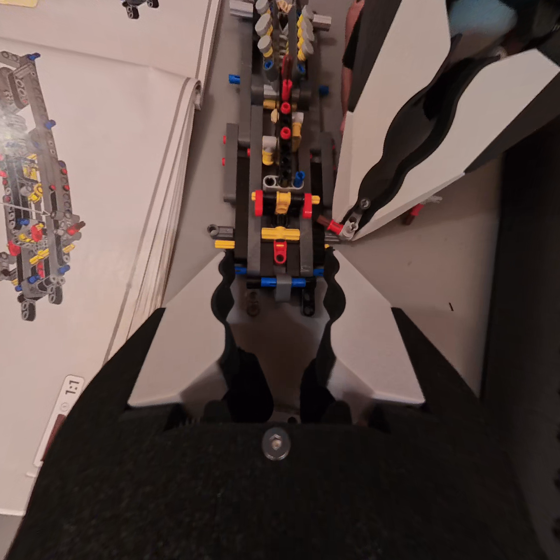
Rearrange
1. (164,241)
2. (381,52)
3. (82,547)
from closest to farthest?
(82,547) → (381,52) → (164,241)

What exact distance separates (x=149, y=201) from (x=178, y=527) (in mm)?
158

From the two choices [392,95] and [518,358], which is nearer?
[392,95]

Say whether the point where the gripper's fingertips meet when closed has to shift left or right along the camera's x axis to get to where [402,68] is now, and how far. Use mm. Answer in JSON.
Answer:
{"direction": "right", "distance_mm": 50}

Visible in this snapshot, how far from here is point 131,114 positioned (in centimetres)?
15.0

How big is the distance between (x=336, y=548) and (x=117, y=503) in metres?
0.038

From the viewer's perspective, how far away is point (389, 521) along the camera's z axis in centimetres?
4.0

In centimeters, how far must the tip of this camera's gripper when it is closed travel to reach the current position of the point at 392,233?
7.9

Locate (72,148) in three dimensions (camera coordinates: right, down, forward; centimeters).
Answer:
(-12.9, -8.2, 14.6)

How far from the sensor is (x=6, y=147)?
0.141 meters

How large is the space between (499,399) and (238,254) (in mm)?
171

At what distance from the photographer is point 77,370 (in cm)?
13.5

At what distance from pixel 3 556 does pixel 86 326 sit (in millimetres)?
119

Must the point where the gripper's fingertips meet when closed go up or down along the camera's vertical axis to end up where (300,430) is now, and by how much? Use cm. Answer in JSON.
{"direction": "down", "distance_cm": 4.8}

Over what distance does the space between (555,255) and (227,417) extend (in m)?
0.201

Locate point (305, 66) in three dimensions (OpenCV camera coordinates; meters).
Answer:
(0.017, -0.140, 0.154)

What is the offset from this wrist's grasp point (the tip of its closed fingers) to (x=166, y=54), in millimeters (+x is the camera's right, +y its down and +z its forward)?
(-82, -148, 16)

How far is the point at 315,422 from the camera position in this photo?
13.8 centimetres

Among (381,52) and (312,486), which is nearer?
(312,486)

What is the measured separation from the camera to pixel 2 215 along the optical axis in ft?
0.464

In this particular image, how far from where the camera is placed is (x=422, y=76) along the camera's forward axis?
96 millimetres

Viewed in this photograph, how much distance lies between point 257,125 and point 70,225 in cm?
13.1

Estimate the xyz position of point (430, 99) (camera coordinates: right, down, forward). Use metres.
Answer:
(0.082, -0.098, 0.128)

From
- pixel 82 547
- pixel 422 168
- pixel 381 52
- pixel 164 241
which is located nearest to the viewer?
pixel 82 547

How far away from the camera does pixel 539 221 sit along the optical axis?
5.75 inches

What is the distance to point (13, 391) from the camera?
131 mm

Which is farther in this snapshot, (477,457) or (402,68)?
(402,68)
